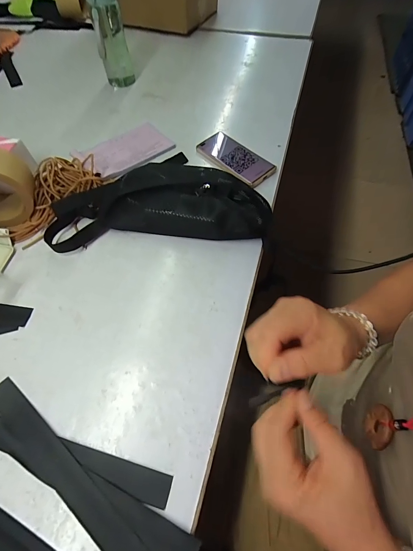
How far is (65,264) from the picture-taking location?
46.2cm

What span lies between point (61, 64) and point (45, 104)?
0.469 ft

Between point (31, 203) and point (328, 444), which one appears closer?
point (328, 444)

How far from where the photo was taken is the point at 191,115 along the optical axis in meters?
0.790

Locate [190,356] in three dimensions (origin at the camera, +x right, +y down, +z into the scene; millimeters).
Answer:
(-22, 110, 383)

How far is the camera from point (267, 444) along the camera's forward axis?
22.6 centimetres

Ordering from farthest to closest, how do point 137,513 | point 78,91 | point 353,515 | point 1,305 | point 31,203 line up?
point 78,91, point 31,203, point 1,305, point 137,513, point 353,515

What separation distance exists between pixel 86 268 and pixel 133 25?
3.250 feet

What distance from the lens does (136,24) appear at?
97.3 centimetres

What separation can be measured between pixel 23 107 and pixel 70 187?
38.1 cm

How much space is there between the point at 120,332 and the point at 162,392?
0.341 ft

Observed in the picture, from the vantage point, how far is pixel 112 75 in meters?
0.735

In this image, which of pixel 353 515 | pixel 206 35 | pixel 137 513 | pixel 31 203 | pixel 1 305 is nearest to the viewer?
pixel 353 515

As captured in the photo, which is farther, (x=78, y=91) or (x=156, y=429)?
(x=78, y=91)

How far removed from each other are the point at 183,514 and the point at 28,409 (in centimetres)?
22.3

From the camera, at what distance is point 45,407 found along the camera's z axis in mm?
354

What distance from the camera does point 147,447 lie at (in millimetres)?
331

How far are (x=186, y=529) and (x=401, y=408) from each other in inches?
9.65

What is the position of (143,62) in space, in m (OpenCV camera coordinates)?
(-0.212, -0.714, 0.944)

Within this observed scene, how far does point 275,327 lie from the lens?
0.228m

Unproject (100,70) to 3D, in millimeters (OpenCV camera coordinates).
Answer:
(-268, -516, 709)

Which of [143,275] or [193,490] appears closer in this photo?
[193,490]

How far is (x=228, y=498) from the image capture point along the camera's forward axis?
15.56 inches
